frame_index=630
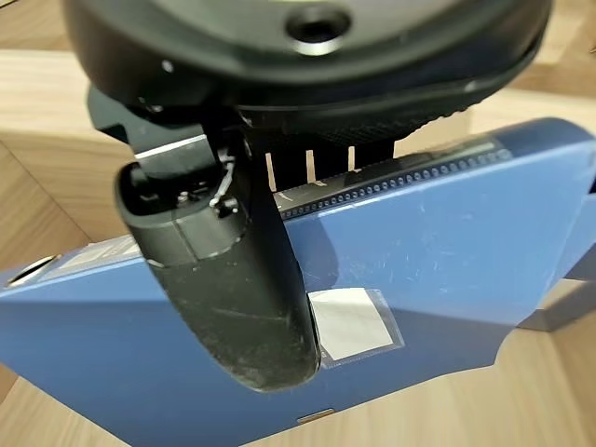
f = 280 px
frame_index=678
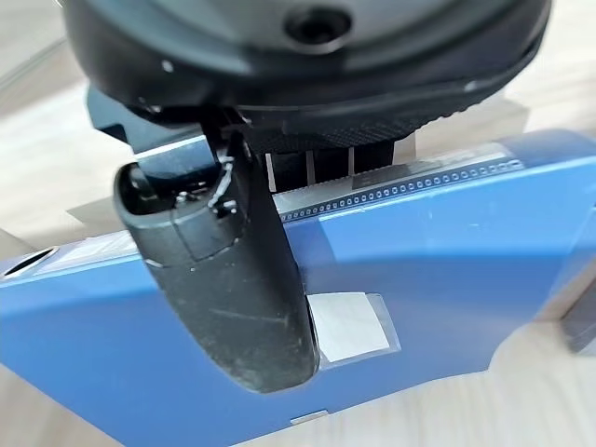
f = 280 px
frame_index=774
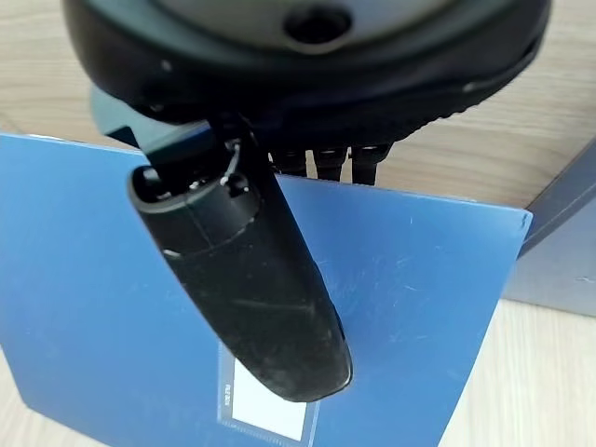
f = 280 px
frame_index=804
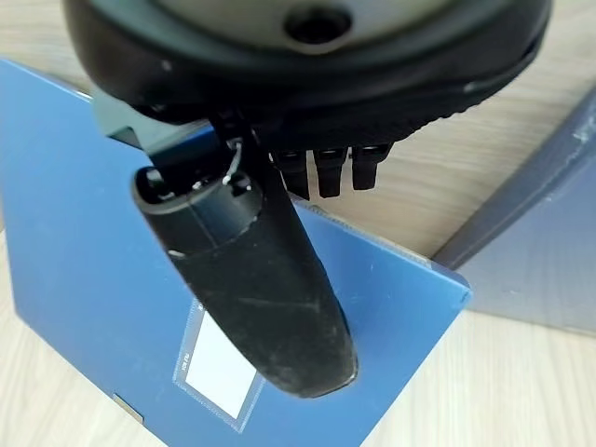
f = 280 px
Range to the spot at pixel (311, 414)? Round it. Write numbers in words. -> Sixteen centimetres
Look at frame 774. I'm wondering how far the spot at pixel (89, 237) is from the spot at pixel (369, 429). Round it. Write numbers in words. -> Seventeen centimetres
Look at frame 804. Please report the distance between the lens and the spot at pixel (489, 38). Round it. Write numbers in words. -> Four centimetres
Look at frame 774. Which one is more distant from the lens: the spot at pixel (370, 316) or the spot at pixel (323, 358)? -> The spot at pixel (370, 316)
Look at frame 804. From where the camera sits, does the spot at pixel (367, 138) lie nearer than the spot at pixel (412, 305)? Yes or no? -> Yes
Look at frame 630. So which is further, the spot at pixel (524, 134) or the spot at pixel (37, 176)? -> The spot at pixel (37, 176)
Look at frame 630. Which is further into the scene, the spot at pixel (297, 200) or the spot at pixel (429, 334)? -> The spot at pixel (429, 334)
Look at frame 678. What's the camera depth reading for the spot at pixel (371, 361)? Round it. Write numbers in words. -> Sixteen centimetres
